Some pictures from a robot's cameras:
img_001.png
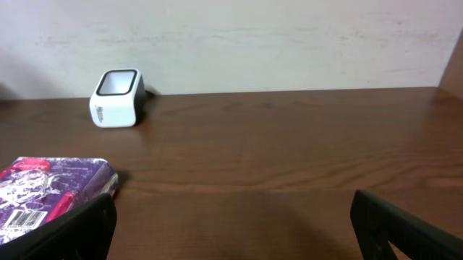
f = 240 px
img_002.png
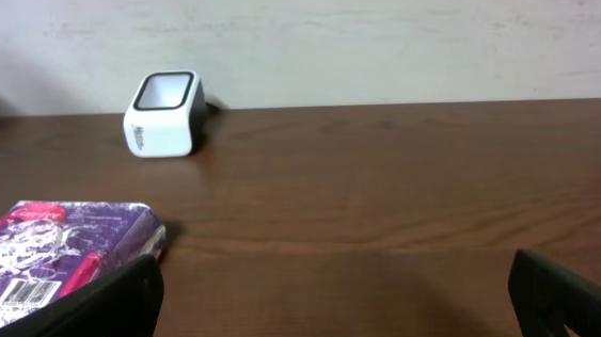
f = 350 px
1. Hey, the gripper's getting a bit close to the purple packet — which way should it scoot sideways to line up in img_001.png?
Left
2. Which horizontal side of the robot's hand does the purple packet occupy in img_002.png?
Left
